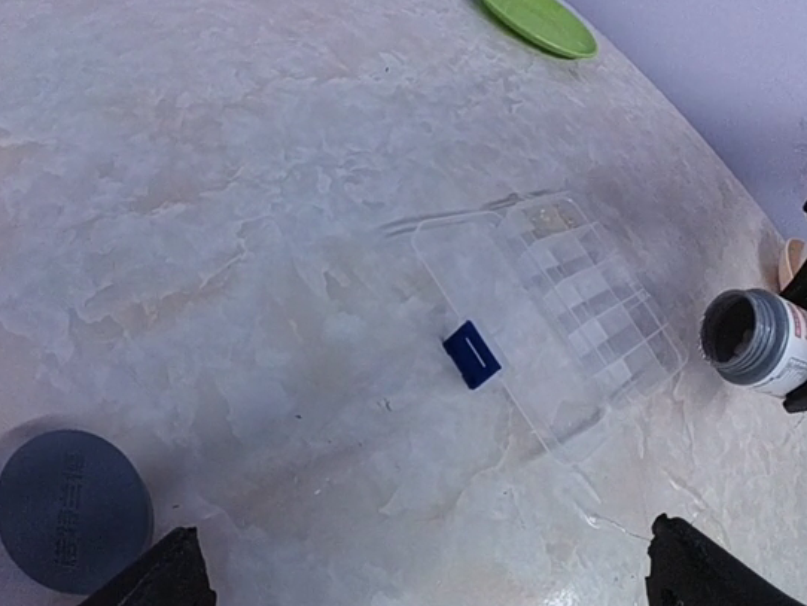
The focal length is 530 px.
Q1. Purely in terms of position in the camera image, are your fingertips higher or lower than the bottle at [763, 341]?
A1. In the camera image, the fingertips appear lower than the bottle at [763, 341].

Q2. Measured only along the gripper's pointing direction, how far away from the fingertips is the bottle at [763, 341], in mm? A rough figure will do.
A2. Looking down the gripper's axis, the fingertips are behind the bottle at [763, 341] by 128 mm.

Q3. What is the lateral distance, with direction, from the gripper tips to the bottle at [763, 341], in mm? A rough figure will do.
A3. The side offset from the fingertips to the bottle at [763, 341] works out to 169 mm right.

